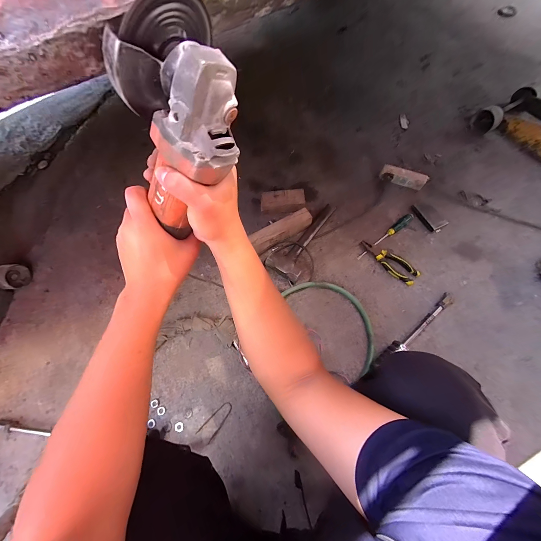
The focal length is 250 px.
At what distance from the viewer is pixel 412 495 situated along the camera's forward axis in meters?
0.201

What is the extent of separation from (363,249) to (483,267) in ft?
1.219

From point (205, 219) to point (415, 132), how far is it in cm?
113.1

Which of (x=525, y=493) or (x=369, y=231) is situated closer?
(x=525, y=493)

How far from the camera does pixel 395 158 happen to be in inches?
40.65

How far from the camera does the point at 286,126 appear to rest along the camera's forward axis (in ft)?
3.525

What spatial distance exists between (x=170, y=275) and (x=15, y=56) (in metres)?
0.213

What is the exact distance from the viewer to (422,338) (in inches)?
27.67

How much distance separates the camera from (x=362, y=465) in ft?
0.778

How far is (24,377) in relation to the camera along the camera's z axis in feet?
2.286

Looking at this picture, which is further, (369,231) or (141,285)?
(369,231)

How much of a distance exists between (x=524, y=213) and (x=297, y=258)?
773mm

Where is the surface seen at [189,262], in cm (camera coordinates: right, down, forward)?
(-10.4, -1.0, 31.9)

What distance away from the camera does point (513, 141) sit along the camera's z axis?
97.3 centimetres

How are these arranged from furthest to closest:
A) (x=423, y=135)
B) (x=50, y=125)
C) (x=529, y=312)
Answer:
(x=50, y=125), (x=423, y=135), (x=529, y=312)

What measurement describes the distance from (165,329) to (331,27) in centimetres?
197.4

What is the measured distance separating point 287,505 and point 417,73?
6.346ft

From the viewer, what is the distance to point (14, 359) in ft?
2.354

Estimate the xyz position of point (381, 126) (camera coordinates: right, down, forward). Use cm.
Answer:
(48.0, -62.2, 106.7)

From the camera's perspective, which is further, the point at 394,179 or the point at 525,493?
the point at 394,179

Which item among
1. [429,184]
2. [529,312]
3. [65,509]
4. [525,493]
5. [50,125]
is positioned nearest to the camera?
[525,493]

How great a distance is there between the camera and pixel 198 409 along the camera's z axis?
2.146ft

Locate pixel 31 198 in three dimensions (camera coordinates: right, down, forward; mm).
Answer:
(-967, -290, 1000)
